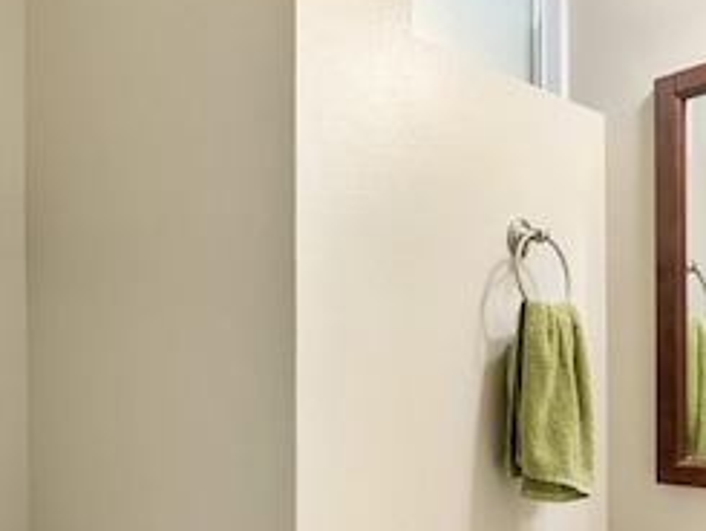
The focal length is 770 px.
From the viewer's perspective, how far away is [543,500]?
1.31 metres

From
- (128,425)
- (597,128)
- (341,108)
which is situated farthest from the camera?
(597,128)

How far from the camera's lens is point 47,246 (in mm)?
1709

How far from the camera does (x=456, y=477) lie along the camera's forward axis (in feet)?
4.15

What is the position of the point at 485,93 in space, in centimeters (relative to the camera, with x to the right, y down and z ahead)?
(22, -28, 143)

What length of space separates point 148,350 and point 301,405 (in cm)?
42

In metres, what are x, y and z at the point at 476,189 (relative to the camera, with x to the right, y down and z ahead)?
(0.21, -0.12, 1.38)

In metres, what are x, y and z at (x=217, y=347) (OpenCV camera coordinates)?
(-0.21, 0.13, 1.19)

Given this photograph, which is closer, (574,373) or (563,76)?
(574,373)

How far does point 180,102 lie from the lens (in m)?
1.34

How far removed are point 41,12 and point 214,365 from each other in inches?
41.8

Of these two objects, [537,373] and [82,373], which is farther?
[82,373]

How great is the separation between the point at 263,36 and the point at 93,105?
558mm

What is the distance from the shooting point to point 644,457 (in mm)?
1529

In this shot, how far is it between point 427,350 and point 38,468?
1.01m

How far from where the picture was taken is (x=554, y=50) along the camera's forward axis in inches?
70.9

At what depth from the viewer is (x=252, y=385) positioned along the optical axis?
112cm

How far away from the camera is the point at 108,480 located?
1432 millimetres

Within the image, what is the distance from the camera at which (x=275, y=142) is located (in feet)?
3.71

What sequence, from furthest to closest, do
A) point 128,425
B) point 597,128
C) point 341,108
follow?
point 597,128
point 128,425
point 341,108

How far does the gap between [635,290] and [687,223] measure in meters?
0.15

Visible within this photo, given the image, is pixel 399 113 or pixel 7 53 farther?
pixel 7 53

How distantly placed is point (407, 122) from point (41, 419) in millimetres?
1063
